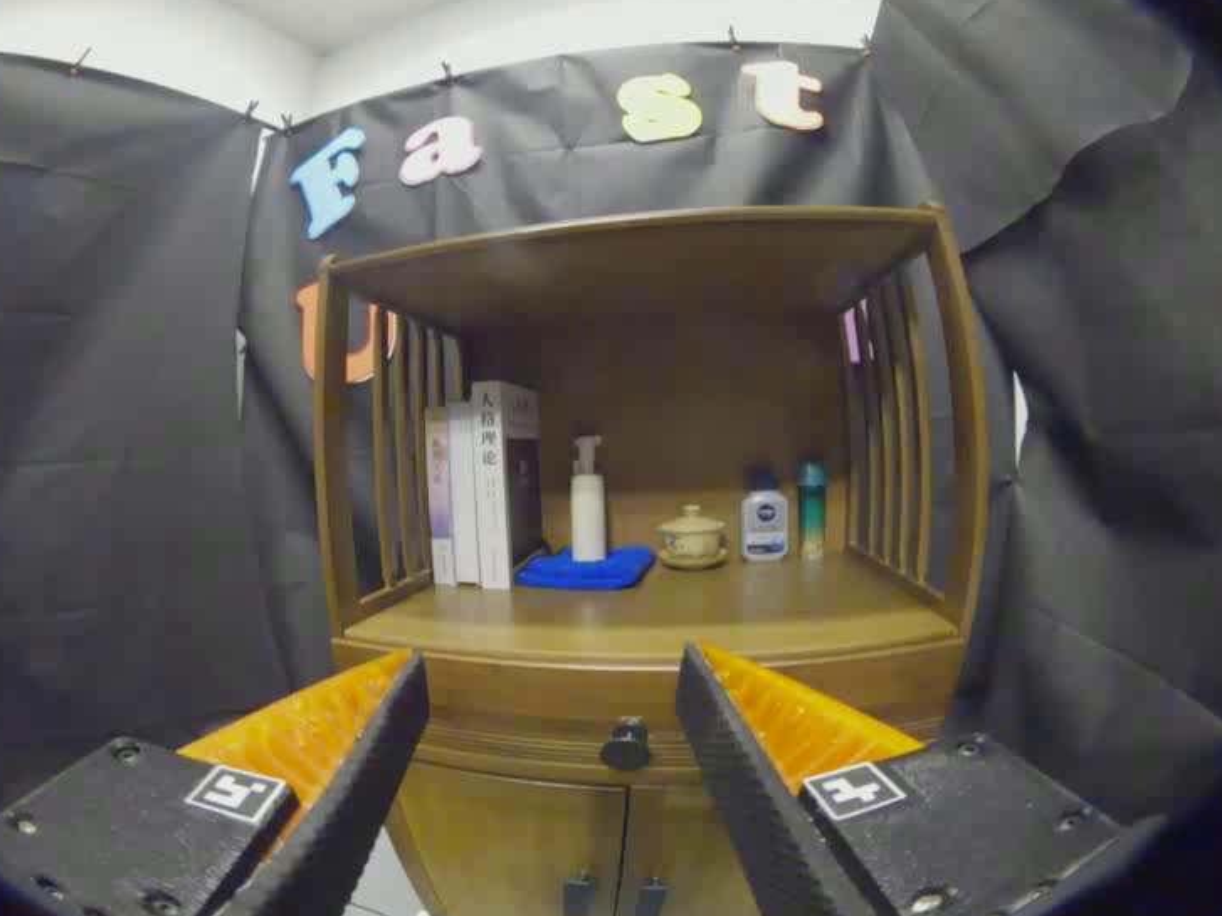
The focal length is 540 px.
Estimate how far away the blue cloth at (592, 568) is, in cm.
63.3
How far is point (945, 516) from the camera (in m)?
0.807
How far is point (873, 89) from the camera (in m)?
0.907
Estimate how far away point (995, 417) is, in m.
0.774
